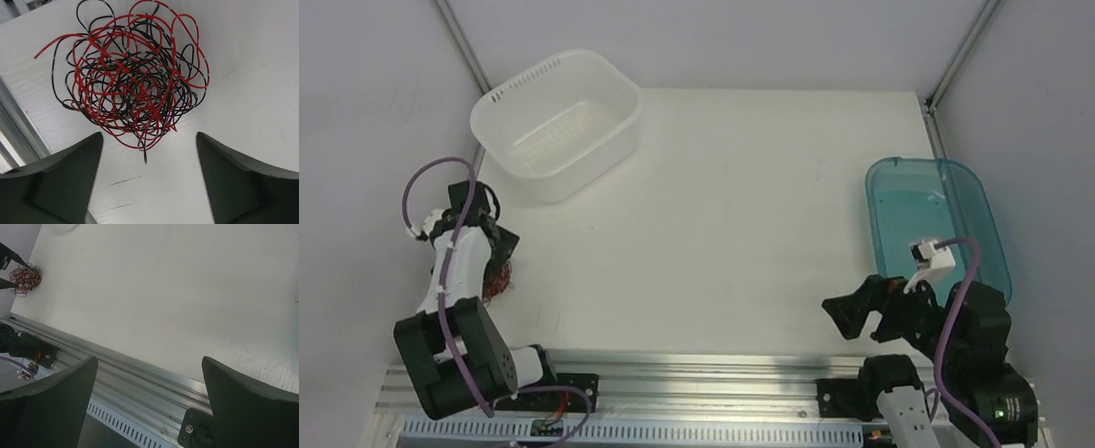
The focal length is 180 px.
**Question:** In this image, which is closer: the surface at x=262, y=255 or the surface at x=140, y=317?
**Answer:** the surface at x=262, y=255

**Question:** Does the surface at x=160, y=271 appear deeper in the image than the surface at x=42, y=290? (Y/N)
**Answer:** N

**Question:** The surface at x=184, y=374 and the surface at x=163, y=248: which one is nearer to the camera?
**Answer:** the surface at x=184, y=374

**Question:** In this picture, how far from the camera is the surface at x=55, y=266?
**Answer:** 63.0cm

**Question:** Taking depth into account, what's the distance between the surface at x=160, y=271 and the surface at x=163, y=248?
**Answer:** 6.0cm

